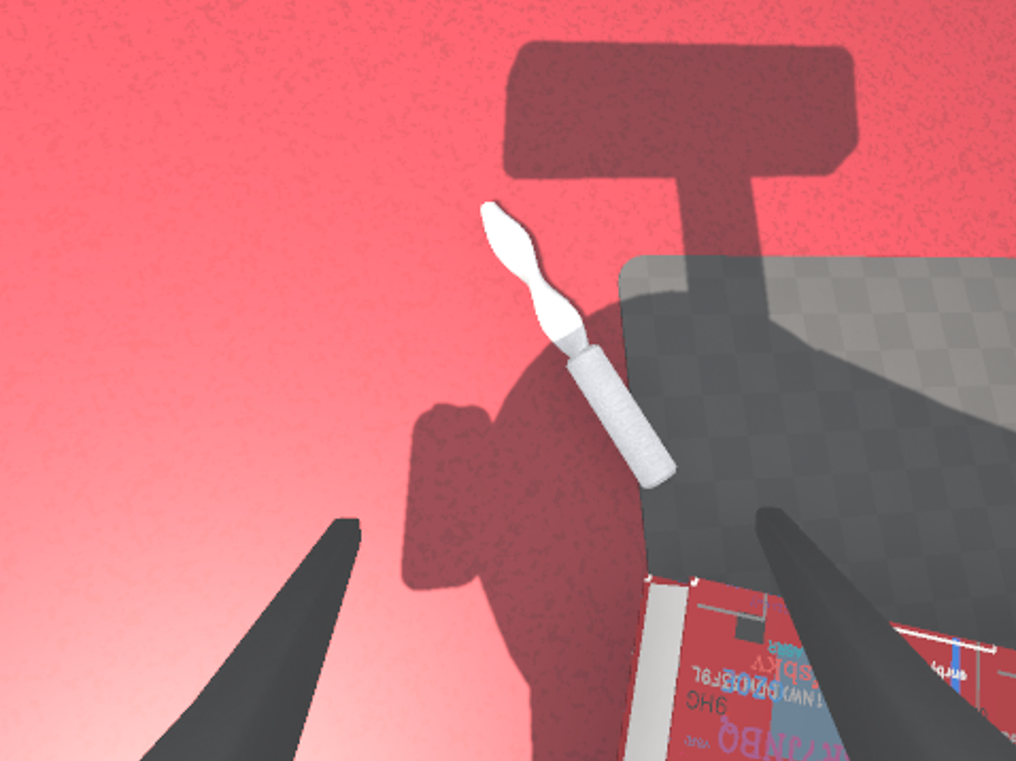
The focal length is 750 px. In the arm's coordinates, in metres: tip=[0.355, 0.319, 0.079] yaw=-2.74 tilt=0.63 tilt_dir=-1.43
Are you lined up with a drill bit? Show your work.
Drill bit: at (585, 360)
Spot straight below the gripper: (504, 536)
Error right in the picture ≈ 0.020 m
Error up in the picture ≈ 0.042 m
Picture right, in the arm's axes = (cos(yaw), sin(yaw)) = (cos(-2.74), sin(-2.74)) = (-0.920, -0.391)
Picture up, in the arm's axes = (-sin(yaw), cos(yaw)) = (0.391, -0.920)
Move = error right × picture right + error up × picture up = 0.020 × (-0.920, -0.391) + 0.042 × (0.391, -0.920) = (-0.002, -0.046) m
Goal = tip + move = (0.355, 0.319) + (-0.002, -0.046) = (0.353, 0.273) m
Length of the move = √((-0.002)² + (-0.046)²) = 0.046 m
Lined up (within 0.02 m)? 0.046 ≥ 0.02, so no
